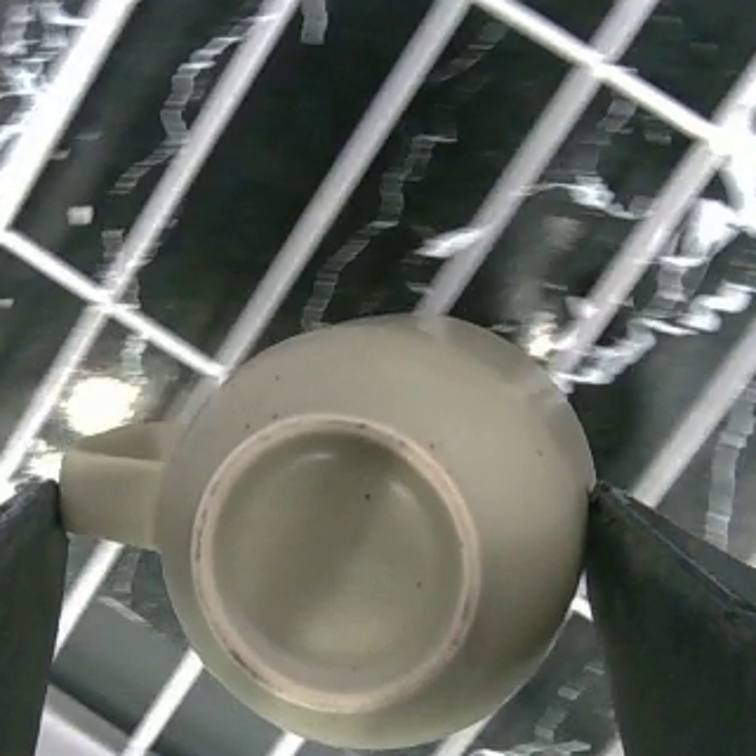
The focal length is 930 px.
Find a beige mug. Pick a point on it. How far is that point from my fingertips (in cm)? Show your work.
Where the fingertips would meet: pixel (330, 514), depth: about 14.9 cm
Beige mug: pixel (366, 514), depth: about 11.9 cm
Forward = object depth - fingertip depth = 11.9 - 14.9 = -3.0 cm
Right of the fingertips: about 0.5 cm
Down from the fingertips: about -0.4 cm
Straight-line distance = sqrt(forward^2 + right^2 + down^2) = sqrt((-3.0)^2 + 0.5^2 + (-0.4)^2) = 3.1 cm
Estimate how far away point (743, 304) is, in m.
0.206
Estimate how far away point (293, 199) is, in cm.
21.6
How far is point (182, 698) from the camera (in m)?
0.237
